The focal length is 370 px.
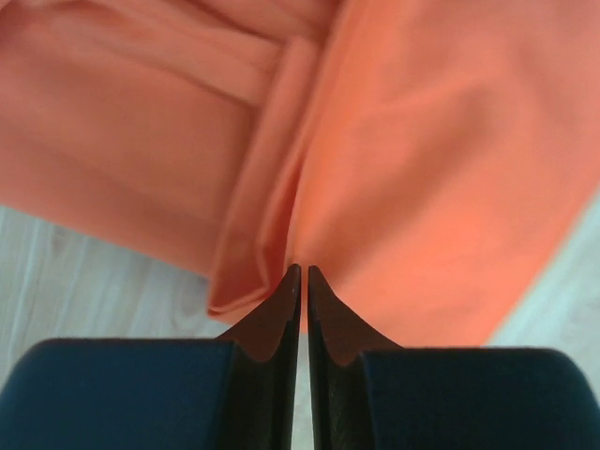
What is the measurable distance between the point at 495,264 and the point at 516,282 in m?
0.02

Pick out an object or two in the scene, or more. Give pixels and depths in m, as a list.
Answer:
- orange garment (422, 169): 0.157 m

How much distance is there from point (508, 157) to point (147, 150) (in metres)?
0.16

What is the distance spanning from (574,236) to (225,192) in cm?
17.8

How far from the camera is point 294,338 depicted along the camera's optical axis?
0.08 meters

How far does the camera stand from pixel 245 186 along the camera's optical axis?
0.15m

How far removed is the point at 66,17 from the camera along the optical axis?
0.440ft

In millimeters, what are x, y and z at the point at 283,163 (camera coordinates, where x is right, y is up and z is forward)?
(-9, 26, 148)

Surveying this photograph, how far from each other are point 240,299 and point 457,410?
13.7 centimetres

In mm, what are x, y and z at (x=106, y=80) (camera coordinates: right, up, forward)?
(-79, 58, 143)

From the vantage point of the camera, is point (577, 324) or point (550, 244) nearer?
point (550, 244)

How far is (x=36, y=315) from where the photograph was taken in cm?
17.8

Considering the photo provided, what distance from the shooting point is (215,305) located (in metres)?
0.16

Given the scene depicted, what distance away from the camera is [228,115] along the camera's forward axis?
0.498 ft

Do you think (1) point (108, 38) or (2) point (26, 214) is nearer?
(1) point (108, 38)

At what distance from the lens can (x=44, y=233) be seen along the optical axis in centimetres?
16.4

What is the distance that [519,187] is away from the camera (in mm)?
167
